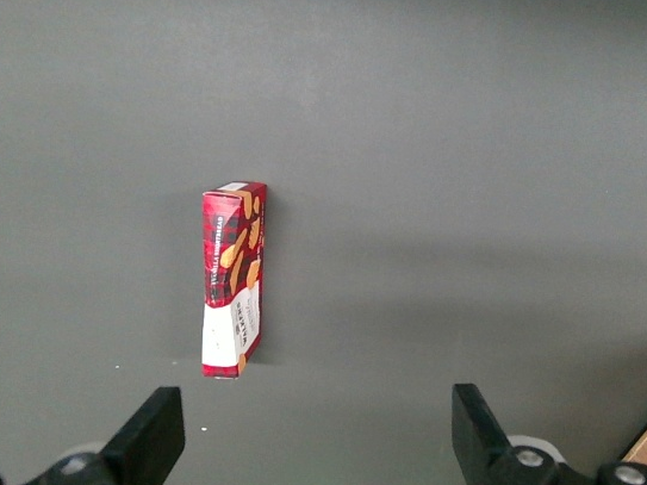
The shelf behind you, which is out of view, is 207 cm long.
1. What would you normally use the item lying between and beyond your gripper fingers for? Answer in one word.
Eating
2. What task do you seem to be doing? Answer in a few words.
Reaching to pick something up
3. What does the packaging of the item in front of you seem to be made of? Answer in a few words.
Thin printed cardboard
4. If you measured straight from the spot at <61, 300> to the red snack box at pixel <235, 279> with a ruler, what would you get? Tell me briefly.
9.4 inches
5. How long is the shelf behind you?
The shelf behind me is 207 cm long.
